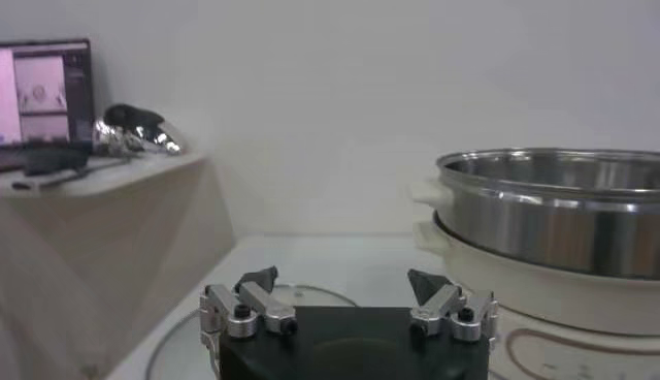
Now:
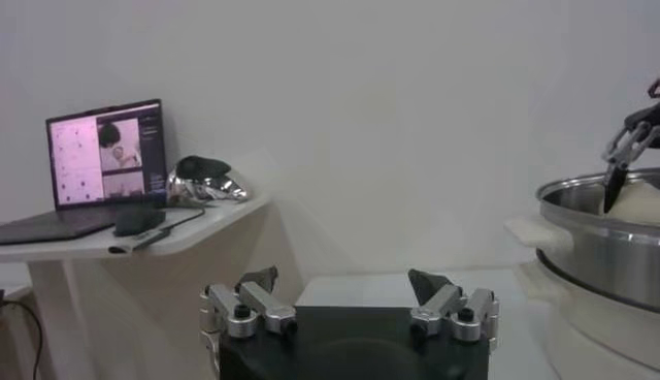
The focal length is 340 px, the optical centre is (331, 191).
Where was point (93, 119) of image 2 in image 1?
[9, 52]
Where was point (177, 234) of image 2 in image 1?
[96, 177]
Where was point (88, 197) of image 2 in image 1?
[3, 139]
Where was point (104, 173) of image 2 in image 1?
[22, 114]
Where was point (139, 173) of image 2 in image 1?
[63, 118]
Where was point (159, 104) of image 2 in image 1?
[87, 45]
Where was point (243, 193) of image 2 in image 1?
[177, 147]
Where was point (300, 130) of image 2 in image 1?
[239, 88]
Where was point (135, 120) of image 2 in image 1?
[60, 59]
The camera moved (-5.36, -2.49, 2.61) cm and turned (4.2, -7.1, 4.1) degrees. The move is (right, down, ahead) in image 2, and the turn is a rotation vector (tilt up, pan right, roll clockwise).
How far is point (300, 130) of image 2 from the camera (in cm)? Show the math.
Same point in image 1: (239, 88)
Lens distortion: small
Corrected for the turn = (239, 88) rotated by (-4.2, 7.1, -4.1) degrees = (278, 122)
Parallax in x = 278 - 300 = -22 px
Pixels from centre = 278 - 331 = -53 px
Depth = (focal length · move right - pixels from centre · move ahead) / parallax = (340 · (-5.36) - (-53) · 2.61) / (-22) = (-1822.4 - (-138.33)) / (-22) = -1684.07 / (-22) = 76.5 cm
